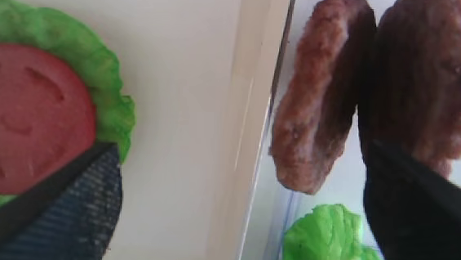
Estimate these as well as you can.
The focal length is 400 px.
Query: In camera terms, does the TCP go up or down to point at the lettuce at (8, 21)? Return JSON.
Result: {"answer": "up"}
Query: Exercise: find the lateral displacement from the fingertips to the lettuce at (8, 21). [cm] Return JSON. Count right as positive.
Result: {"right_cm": -12}
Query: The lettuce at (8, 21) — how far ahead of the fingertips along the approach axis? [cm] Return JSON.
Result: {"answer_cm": 9}
